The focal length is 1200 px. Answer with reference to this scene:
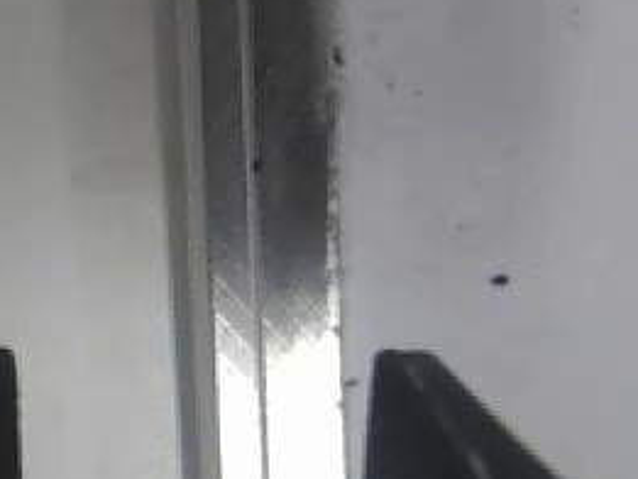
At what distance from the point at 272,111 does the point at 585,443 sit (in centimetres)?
6.2

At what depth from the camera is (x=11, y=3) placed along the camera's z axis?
138mm

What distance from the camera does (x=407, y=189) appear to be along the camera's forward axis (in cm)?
15.2

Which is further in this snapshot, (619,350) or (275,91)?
(619,350)

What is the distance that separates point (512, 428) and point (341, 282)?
0.103ft

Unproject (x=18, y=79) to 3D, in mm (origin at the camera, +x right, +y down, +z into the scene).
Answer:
(-36, -19, 141)

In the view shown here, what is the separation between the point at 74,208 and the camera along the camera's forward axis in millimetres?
147

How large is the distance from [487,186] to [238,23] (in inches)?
1.49

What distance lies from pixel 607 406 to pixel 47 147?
0.081 meters

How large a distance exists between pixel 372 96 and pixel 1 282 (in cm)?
5.2

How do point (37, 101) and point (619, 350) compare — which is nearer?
point (37, 101)

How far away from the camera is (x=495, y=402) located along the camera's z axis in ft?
0.537

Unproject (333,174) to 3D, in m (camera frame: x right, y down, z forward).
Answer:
(0.002, -0.008, 0.149)

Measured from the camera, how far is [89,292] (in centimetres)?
15.1

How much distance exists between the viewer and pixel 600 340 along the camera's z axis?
0.164m

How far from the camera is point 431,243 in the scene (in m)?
0.155

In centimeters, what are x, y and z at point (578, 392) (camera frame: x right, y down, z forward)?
(3.3, 1.9, 16.6)

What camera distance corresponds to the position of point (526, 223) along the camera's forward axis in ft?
0.515

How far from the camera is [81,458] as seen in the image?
158 millimetres
